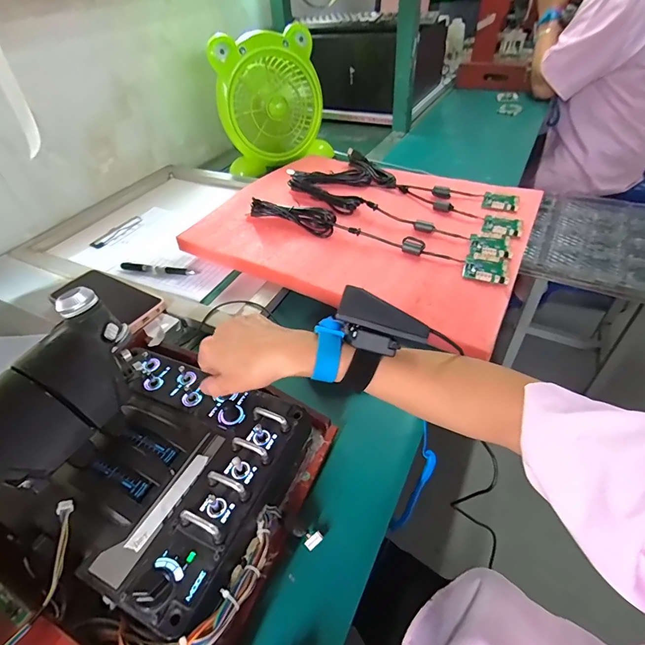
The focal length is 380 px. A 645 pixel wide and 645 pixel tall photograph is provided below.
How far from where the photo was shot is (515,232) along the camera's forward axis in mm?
599

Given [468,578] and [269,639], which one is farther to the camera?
[468,578]

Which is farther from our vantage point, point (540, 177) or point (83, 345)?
point (540, 177)

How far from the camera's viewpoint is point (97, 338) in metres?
0.326

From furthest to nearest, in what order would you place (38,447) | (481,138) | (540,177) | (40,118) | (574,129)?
(540,177)
(574,129)
(481,138)
(40,118)
(38,447)

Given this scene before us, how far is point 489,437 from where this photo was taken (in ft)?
0.997

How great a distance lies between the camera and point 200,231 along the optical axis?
0.616 metres

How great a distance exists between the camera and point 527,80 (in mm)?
1176

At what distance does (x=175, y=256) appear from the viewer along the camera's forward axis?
0.647 meters

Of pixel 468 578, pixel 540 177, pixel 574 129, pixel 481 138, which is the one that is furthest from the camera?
pixel 540 177

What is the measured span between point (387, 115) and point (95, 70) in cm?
70.8

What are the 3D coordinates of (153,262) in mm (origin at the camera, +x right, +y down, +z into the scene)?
(-286, -101, 641)

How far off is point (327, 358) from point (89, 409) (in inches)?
7.64

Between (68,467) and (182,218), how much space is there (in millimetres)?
540

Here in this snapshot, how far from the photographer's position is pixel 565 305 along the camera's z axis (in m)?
1.534

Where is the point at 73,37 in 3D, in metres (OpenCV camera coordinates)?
(-0.448, -0.513, 0.682)

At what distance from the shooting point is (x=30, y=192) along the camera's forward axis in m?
0.692

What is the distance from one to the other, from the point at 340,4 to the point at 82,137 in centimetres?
114.4

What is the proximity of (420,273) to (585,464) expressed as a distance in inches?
13.87

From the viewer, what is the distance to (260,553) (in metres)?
0.280

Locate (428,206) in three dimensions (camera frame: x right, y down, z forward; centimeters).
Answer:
(19.0, -20.7, 67.8)

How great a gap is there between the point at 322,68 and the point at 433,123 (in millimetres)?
405

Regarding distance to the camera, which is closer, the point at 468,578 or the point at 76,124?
the point at 468,578
